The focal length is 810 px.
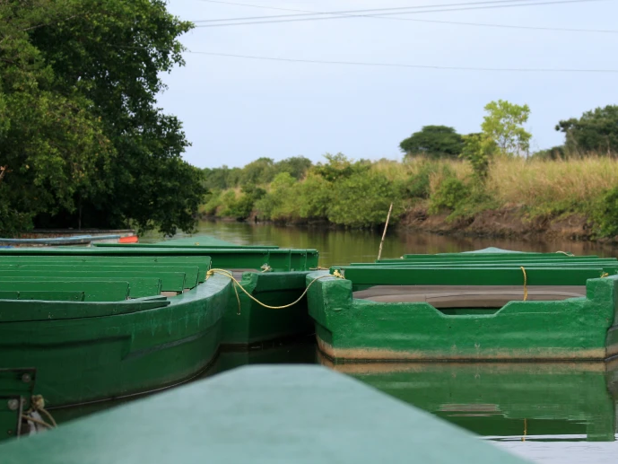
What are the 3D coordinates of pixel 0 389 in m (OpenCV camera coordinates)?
(-1.51, 0.77, 3.92)

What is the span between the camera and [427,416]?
5.01 feet

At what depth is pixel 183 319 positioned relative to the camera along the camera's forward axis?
7.74 m

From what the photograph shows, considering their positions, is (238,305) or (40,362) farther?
(238,305)

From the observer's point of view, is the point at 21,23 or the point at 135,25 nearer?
the point at 21,23

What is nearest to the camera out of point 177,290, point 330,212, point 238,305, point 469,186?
point 177,290

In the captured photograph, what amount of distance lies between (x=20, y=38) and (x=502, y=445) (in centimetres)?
1667

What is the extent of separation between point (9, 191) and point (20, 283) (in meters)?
12.8

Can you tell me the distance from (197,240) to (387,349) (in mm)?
6530

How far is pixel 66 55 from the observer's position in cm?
2276

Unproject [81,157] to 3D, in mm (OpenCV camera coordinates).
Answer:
(-5480, -1790, 19346)

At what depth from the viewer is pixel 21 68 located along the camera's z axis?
63.0ft

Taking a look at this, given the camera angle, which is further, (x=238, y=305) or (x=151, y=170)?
(x=151, y=170)

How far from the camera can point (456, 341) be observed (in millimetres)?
8888

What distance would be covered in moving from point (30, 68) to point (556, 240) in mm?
24241

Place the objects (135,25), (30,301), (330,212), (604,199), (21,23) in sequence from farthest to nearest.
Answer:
(330,212), (604,199), (135,25), (21,23), (30,301)

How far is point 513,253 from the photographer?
12133mm

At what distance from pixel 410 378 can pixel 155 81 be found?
19.9 meters

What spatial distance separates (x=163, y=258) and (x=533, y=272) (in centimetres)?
446

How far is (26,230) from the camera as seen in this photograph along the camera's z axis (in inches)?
845

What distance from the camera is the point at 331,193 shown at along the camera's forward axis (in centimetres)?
5319

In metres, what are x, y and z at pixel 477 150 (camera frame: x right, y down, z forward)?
(10.44, -5.05, 50.22)

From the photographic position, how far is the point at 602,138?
58749 millimetres
